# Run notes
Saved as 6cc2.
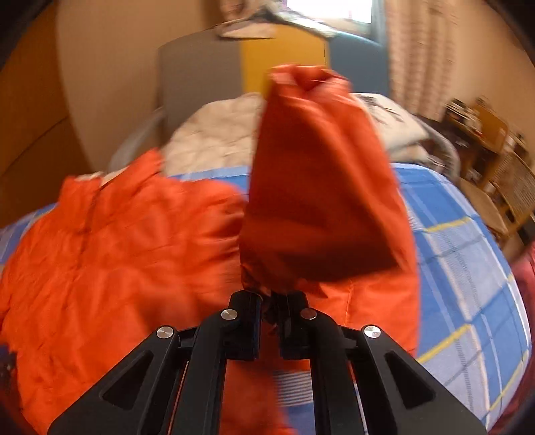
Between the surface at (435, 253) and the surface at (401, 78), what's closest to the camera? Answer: The surface at (435, 253).
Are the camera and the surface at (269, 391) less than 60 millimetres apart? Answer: Nope.
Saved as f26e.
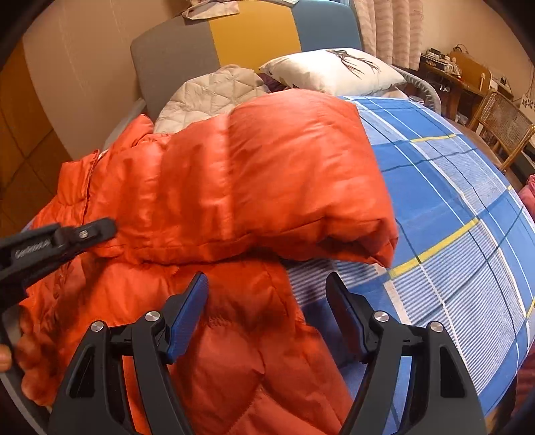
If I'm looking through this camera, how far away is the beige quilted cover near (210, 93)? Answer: 588 millimetres.
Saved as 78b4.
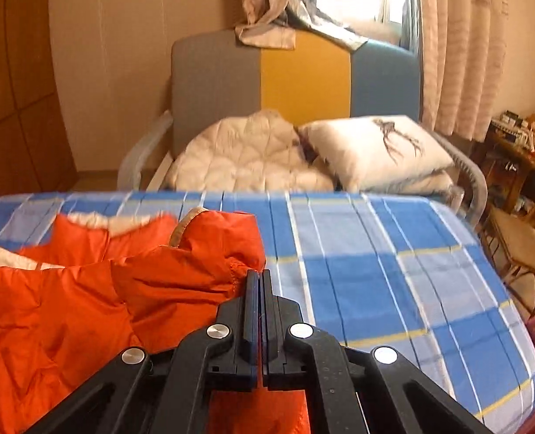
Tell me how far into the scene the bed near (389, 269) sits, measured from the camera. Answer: 390 millimetres.
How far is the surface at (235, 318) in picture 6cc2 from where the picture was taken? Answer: 74 millimetres.
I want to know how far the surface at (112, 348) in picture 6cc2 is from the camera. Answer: 108 millimetres.
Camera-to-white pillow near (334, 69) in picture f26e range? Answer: 476 millimetres.
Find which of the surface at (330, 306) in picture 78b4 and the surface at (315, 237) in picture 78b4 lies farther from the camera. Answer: The surface at (315, 237) in picture 78b4.
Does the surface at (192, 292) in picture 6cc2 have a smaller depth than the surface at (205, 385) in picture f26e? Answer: Nope.
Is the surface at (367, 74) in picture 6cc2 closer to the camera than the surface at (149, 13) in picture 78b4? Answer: Yep.
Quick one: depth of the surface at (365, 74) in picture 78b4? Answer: 947 millimetres.
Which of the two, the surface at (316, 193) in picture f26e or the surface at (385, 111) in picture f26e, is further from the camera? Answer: The surface at (385, 111) in picture f26e.
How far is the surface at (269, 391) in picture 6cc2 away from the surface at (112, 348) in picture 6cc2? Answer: 132 millimetres.
